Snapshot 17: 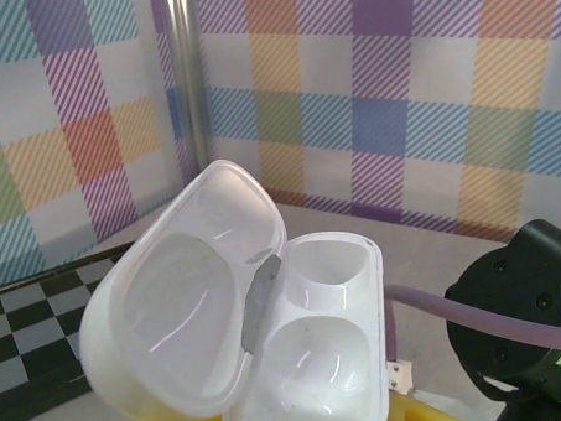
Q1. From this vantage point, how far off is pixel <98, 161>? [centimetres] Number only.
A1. 74.3

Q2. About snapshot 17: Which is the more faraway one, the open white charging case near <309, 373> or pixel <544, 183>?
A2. pixel <544, 183>

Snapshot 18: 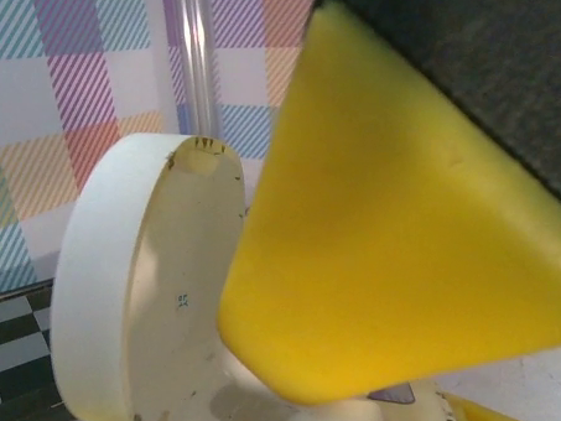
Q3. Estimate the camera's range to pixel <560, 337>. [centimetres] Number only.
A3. 3.6

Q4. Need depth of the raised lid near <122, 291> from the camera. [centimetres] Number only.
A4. 5.4

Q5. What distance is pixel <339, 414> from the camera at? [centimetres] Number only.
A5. 5.8

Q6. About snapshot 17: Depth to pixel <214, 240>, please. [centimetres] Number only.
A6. 7.9

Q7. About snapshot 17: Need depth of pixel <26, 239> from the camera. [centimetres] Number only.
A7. 65.3

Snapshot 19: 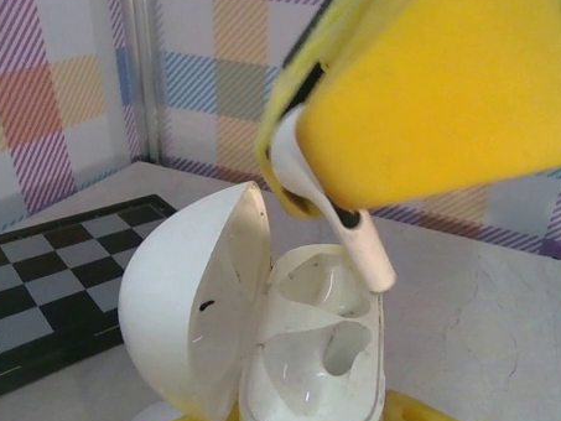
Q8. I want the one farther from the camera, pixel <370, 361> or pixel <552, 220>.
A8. pixel <552, 220>

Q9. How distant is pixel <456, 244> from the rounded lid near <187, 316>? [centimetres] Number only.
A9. 60.6

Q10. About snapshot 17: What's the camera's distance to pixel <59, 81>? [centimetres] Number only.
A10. 66.9

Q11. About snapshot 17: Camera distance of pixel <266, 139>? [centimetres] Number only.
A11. 86.5

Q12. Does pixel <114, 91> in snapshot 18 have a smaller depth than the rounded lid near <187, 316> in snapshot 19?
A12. no

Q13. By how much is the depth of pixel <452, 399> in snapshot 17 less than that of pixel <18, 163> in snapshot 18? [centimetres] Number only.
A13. 17.9

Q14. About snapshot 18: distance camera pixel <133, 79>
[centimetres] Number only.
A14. 72.5

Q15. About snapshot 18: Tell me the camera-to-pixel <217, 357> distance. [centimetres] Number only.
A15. 7.6

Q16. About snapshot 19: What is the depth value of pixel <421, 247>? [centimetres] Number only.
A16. 60.7

